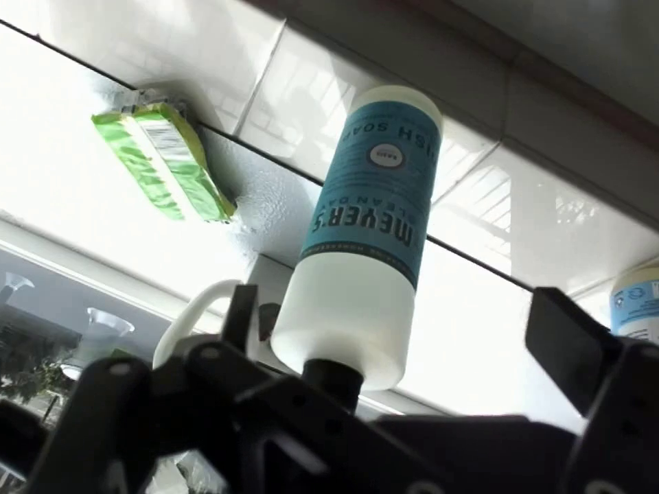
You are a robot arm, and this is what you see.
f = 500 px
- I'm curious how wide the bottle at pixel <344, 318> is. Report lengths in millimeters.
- I'd estimate 54 mm.
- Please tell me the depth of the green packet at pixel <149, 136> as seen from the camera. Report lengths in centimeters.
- I'd say 37.0 cm.
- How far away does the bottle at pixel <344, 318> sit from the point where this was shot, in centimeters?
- The bottle at pixel <344, 318> sits about 20.0 cm away.
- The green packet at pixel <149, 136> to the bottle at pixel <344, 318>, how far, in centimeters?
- Roughly 23.9 cm in a straight line.
